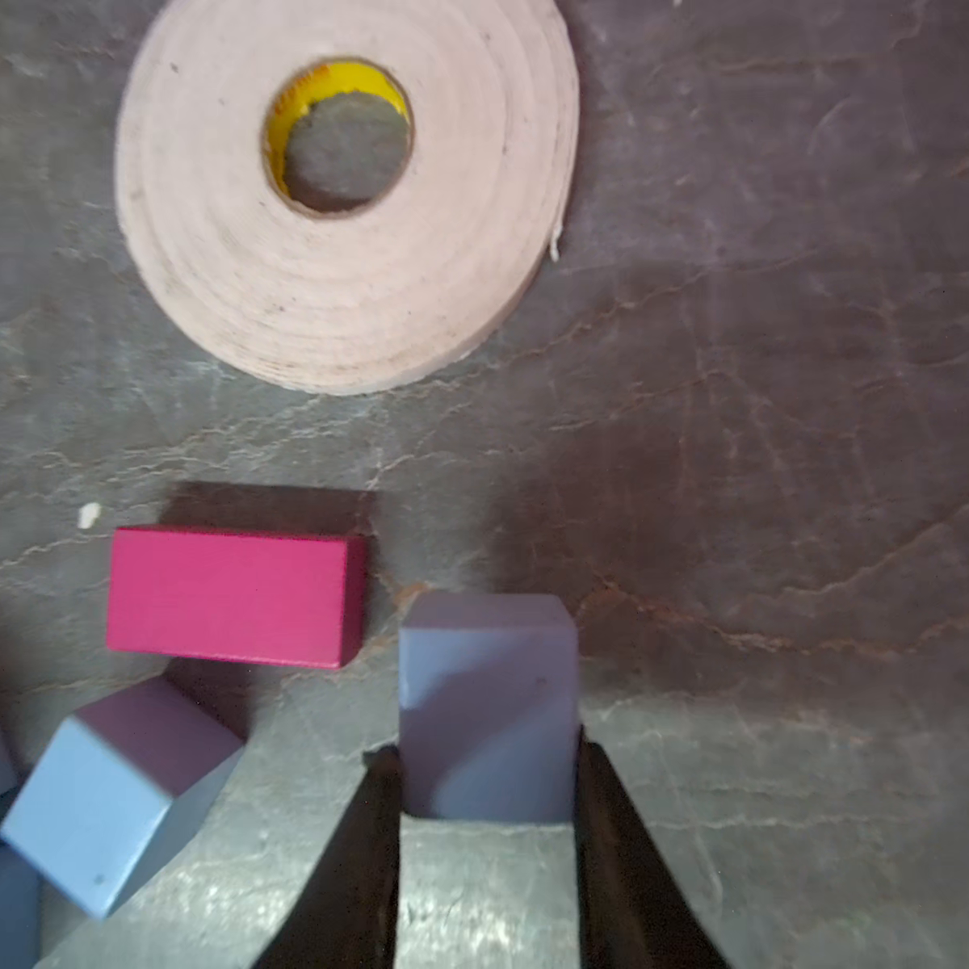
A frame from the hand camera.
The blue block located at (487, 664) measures 30 mm across.
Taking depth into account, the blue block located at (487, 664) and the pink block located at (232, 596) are 72 mm apart.
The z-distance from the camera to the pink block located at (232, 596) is 130 mm.
